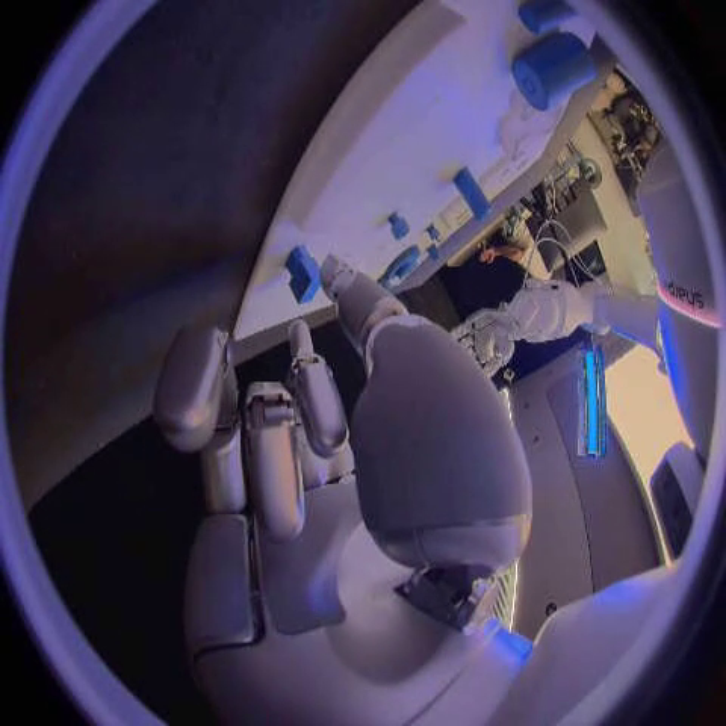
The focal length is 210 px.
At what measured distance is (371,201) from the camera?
107 millimetres

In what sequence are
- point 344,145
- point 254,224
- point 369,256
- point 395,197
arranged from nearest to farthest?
point 344,145 < point 254,224 < point 395,197 < point 369,256

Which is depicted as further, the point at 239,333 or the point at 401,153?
the point at 239,333

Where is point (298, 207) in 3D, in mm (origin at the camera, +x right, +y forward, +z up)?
(-29, 88, 61)

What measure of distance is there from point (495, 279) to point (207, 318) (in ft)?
9.74

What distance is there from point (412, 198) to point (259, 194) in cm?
10.8

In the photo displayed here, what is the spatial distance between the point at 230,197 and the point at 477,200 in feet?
0.55

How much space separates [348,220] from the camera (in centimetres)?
11.3

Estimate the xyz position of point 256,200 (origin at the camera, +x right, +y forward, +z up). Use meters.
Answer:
(-0.048, 0.079, 0.062)

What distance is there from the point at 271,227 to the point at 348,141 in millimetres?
56

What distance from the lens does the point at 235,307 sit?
137 mm

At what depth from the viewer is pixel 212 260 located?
0.09 metres

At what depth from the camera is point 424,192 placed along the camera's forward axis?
0.13 metres

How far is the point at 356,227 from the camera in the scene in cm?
12.7

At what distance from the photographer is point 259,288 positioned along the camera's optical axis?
13.0 centimetres

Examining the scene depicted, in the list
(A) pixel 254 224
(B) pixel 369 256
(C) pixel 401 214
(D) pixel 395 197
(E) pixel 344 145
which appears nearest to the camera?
(E) pixel 344 145

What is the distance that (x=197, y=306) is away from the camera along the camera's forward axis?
0.342 ft

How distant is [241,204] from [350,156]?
52 mm

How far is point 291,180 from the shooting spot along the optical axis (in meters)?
0.08

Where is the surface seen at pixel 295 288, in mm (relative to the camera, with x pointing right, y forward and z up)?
(-39, 124, 38)

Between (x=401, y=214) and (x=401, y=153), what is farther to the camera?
(x=401, y=214)

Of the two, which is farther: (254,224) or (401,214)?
(401,214)
